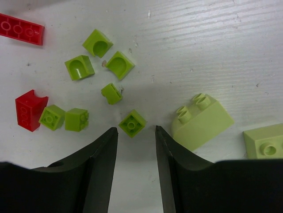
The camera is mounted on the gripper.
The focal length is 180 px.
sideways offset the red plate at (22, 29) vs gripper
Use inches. Left by 3.5 inches
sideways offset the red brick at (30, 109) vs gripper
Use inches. Left by 3.5 inches
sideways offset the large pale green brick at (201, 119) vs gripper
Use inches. Right by 1.7 inches
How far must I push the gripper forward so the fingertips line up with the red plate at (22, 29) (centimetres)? 5.3 centimetres
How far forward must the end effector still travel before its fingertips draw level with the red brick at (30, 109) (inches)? 0.5 inches
